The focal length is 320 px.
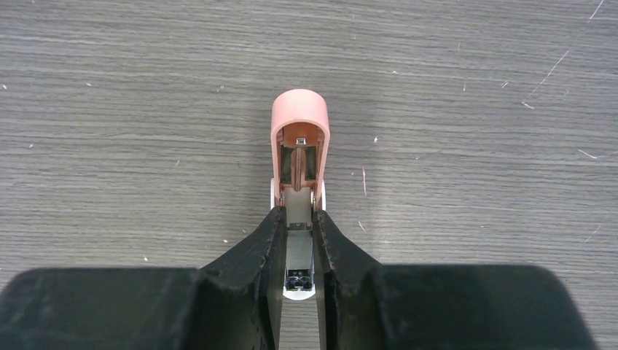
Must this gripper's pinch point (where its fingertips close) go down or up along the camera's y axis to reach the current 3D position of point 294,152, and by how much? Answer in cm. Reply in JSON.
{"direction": "up", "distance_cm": 2.9}

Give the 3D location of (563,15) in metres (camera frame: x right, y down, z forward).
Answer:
(0.159, -0.100, 0.192)

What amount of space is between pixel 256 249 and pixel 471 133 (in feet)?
0.505

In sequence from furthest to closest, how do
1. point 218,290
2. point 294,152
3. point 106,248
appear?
point 106,248
point 294,152
point 218,290

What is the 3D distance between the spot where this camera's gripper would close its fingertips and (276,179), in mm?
22

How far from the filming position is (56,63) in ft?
0.568

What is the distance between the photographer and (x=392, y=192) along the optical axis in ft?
0.598

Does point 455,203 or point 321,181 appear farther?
point 455,203

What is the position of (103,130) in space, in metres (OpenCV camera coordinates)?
(-0.112, -0.027, 0.174)

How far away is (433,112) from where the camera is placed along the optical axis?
0.185 m

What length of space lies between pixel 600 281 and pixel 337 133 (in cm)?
18.2

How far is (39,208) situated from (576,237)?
311mm

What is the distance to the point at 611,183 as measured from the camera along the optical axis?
0.191m

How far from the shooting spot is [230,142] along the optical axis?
17.8 cm

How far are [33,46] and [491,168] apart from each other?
27.0cm

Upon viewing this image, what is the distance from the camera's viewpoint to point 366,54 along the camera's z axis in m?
0.184

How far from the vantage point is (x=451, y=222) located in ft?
0.604

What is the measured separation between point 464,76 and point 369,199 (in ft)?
0.306

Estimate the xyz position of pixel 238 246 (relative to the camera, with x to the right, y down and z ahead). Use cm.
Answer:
(-2.0, 2.1, 9.6)

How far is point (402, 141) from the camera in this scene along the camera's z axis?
184 millimetres

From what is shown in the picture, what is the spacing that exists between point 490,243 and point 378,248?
0.222ft

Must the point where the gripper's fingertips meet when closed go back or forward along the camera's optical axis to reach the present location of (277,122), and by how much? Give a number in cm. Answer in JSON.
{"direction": "back", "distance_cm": 3.6}

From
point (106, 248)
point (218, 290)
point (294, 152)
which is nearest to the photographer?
point (218, 290)

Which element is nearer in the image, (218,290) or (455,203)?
(218,290)

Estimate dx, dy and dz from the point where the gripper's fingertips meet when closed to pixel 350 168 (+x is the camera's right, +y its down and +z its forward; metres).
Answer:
(0.029, -0.024, 0.032)

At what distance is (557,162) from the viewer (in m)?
0.189

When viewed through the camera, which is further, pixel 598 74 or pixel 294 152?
pixel 598 74
